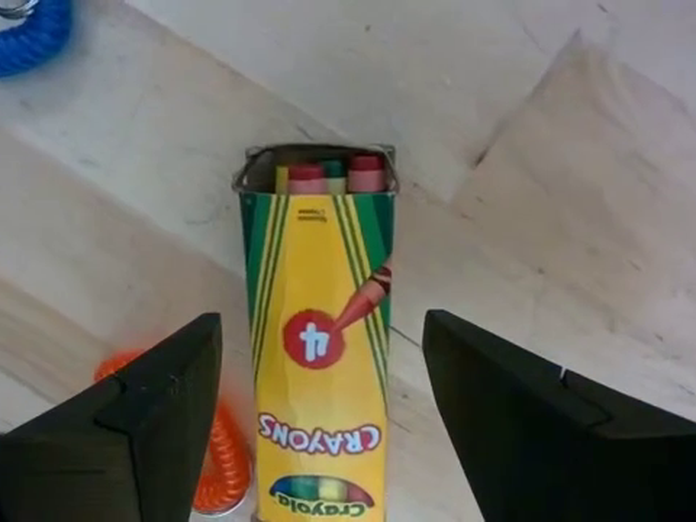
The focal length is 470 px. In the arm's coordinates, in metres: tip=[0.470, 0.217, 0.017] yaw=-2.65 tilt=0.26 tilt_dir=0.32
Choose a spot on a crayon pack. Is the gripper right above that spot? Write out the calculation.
Crayon pack: at (318, 348)
Spot straight below the gripper: (334, 337)
Offset right in the image ≈ -0.004 m
Offset up in the image ≈ -0.003 m
Image right, in the arm's axes = (cos(yaw), sin(yaw)) = (cos(-2.65), sin(-2.65)) = (-0.882, -0.472)
Image up, in the arm's axes = (-sin(yaw), cos(yaw)) = (0.472, -0.882)
Move = offset right × image right + offset up × image up = -0.004 × (-0.882, -0.472) + (-0.003) × (0.472, -0.882) = (0.002, 0.005) m
Target = tip + move = (0.470, 0.217) + (0.002, 0.005) = (0.472, 0.222) m
Length of the move = √(0.002² + 0.005²) = 0.005 m
Lined up (within 0.02 m)? 0.005 < 0.02, so yes
